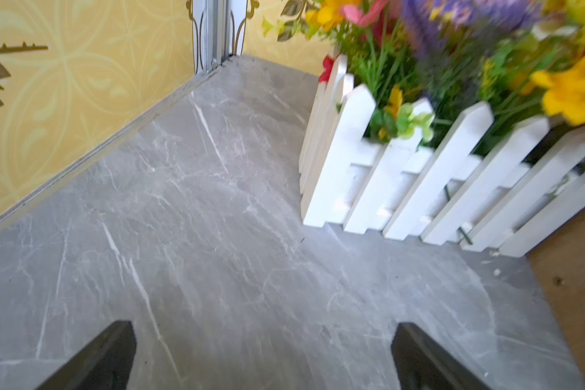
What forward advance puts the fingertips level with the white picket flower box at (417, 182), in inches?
The white picket flower box at (417, 182) is 4.7 inches ahead.
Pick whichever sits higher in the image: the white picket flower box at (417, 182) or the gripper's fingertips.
The white picket flower box at (417, 182) is higher in the image.
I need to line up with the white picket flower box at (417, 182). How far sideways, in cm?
Probably 11.8 centimetres to the right.
